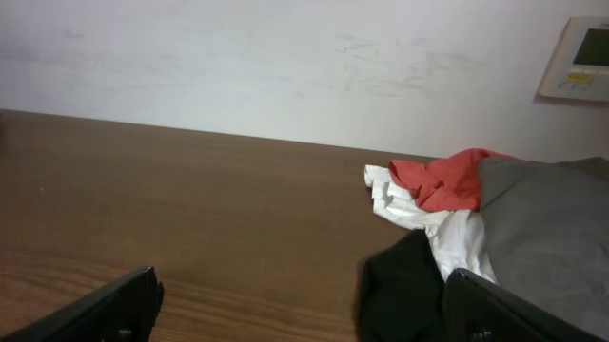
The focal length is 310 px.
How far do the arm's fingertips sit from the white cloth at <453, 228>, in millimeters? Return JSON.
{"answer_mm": 336}
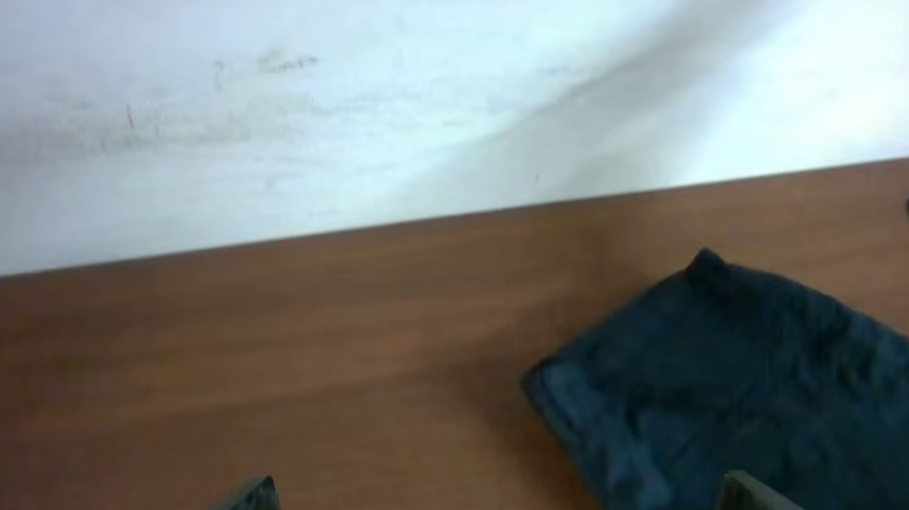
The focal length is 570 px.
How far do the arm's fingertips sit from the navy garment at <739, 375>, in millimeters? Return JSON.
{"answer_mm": 373}
